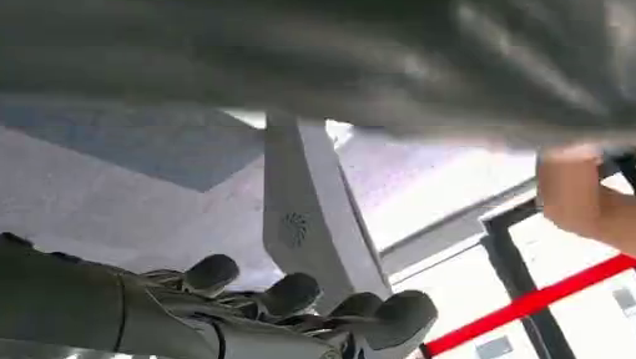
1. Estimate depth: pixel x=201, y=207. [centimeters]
approximately 229.6 centimeters
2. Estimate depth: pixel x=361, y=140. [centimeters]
approximately 210.2 centimeters
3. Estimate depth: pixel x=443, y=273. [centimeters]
approximately 365.0 centimeters
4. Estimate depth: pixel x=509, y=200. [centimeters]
approximately 320.5 centimeters
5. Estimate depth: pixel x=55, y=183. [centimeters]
approximately 182.4 centimeters
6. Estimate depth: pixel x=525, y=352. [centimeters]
approximately 330.1 centimeters
